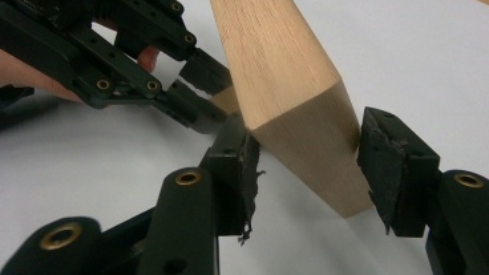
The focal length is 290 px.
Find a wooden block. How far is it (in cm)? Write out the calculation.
Position in the image: (293, 96)
Edges: (238, 101), (333, 65)
Span in pixels = sqrt((333 - 238)**2 + (101 - 65)**2) = 102 px
True span ~ 2.9 cm
Distance from the camera = focal length * true span / span in pixels = 290 * 2.9 / 102 = 8.2 cm
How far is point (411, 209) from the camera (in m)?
0.07
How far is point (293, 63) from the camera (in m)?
0.09
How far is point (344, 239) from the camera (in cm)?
16.6
